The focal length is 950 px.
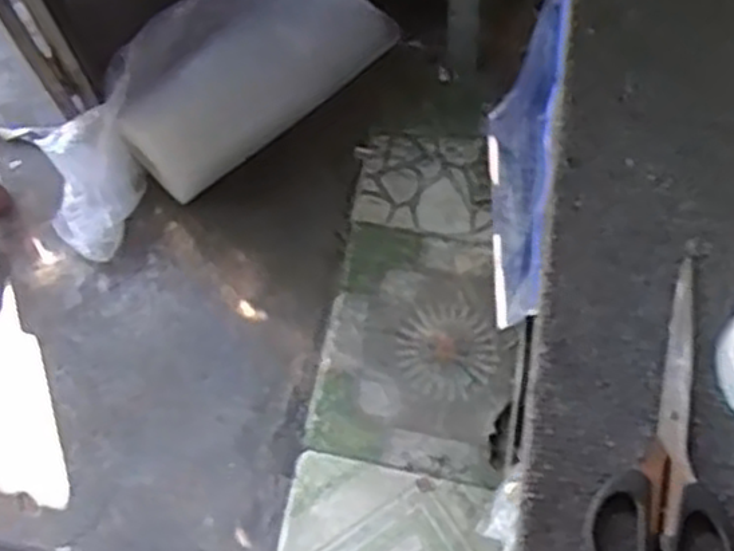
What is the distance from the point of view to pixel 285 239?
5.618 ft

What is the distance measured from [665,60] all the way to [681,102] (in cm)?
3.0

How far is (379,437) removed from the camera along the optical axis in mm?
1551

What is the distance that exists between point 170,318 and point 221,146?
32.6 cm

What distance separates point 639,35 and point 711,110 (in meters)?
0.067

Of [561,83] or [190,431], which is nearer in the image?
[561,83]

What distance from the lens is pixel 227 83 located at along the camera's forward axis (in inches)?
66.32

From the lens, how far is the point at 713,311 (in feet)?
1.751

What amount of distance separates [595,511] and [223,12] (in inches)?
54.10

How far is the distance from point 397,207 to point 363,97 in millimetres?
230

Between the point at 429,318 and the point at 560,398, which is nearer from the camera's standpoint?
the point at 560,398

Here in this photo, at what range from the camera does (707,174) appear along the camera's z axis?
0.564 m

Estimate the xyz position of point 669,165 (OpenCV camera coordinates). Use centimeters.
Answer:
(17.8, -6.6, 57.0)

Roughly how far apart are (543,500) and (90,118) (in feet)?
4.041

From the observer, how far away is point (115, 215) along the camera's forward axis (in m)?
1.634

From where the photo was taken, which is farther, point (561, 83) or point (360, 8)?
point (360, 8)

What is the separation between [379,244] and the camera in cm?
168.2

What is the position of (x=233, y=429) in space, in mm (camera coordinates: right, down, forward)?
(-216, 244, 1548)

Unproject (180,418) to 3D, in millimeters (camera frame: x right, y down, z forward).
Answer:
(-305, 230, 1555)

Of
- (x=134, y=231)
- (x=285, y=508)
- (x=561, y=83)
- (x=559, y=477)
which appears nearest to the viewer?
(x=559, y=477)

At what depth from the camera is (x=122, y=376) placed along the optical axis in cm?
157.7

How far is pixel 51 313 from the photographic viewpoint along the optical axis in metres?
1.600

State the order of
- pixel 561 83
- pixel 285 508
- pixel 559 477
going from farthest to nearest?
pixel 285 508 → pixel 561 83 → pixel 559 477
